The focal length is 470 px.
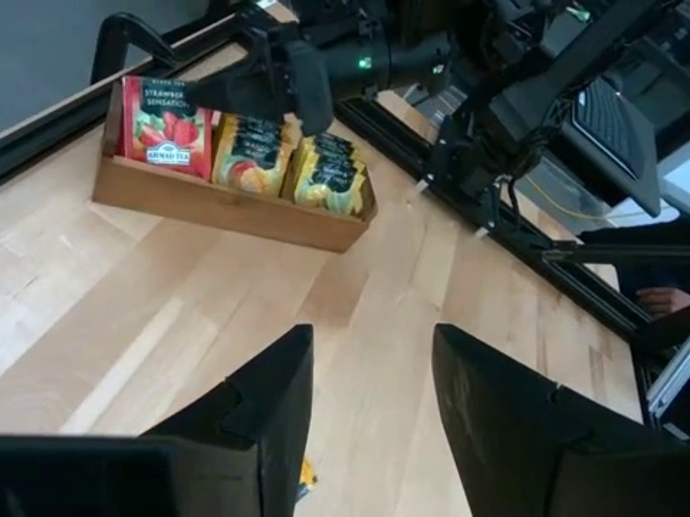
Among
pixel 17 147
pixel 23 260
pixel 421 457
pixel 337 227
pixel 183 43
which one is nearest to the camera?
pixel 23 260

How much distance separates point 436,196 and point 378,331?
0.868 ft

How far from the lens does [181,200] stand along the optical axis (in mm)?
378

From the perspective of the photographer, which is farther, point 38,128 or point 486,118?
point 486,118

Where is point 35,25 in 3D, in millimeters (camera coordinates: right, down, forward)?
(-1100, -830, 1581)

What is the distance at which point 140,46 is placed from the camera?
461mm

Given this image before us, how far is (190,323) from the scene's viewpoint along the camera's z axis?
1.140 ft

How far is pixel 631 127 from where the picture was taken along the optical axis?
4.028ft

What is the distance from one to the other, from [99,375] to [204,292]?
10.3 cm

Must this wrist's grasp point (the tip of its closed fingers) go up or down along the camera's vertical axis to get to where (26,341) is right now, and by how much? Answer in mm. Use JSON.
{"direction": "down", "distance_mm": 32}

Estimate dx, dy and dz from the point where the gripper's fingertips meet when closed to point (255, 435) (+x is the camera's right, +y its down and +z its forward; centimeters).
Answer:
(-1.5, 0.3, -5.0)

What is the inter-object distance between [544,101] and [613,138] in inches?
26.55

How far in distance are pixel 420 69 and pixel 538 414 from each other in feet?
1.077

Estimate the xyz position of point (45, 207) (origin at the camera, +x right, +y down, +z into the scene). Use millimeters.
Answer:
(-225, -38, 334)

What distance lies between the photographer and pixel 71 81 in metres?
1.534

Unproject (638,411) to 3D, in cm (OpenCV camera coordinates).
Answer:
(37.6, 19.7, 61.3)

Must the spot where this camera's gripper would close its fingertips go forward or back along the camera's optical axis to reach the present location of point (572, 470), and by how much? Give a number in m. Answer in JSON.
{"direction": "back", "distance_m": 0.057}

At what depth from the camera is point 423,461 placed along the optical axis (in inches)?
15.42

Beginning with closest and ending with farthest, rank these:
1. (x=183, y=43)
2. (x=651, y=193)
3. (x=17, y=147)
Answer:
1. (x=17, y=147)
2. (x=183, y=43)
3. (x=651, y=193)

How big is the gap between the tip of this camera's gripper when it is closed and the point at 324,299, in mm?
326

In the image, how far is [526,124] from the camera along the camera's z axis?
20.95 inches

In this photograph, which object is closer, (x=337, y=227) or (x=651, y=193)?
(x=337, y=227)

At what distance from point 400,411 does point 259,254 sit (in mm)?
187

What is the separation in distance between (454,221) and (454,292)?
0.127 metres

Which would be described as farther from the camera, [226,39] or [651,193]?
[651,193]

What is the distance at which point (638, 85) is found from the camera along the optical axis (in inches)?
118.71

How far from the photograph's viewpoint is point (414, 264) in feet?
1.752
